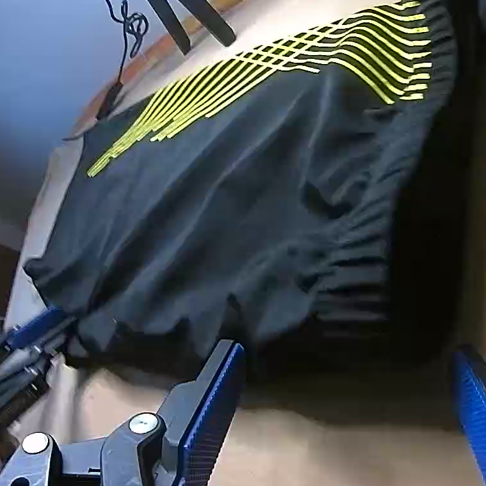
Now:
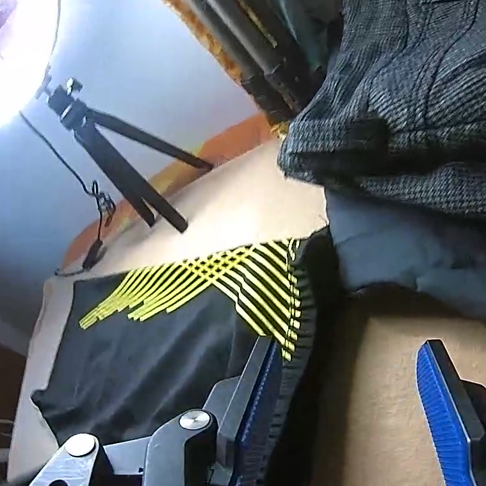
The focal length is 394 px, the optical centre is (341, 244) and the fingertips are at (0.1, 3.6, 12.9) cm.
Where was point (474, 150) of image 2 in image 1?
out of view
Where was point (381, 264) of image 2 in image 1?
out of view
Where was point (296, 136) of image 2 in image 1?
out of view
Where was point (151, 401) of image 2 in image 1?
[176, 220]
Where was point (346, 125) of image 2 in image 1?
out of view
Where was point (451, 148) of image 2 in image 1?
out of view
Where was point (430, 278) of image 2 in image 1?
out of view
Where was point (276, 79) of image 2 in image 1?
out of view
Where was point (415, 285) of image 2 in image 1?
out of view
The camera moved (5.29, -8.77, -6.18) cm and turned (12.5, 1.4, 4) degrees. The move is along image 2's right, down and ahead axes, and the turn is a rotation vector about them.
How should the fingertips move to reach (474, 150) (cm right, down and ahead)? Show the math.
Same point in image 1: out of view, so can't triangulate
Depth by eye ≈ 16.0 cm
Right of the camera ≈ 5.8 cm
Down from the camera ≈ -4.1 cm
From the fingertips = (right, down, depth) - fingertips = (5.8, -4.1, 16.0) - (0.1, 3.6, 12.9) = (5.7, -7.7, 3.1) cm
Between the fingers? no
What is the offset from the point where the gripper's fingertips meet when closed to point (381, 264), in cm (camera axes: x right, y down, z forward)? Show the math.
Same point in image 1: out of view, so can't triangulate
Depth by eye ≈ 19.5 cm
Right of the camera = (x - centre x) * depth / focal length = (381 - 341) * 19.5 / 394 = 2.0 cm
Down from the camera = (y - centre y) * depth / focal length = (264 - 244) * 19.5 / 394 = 1.0 cm
From the fingertips = (right, down, depth) - fingertips = (2.0, 1.0, 19.5) - (0.1, 3.6, 12.9) = (1.9, -2.6, 6.6) cm
Between the fingers? no
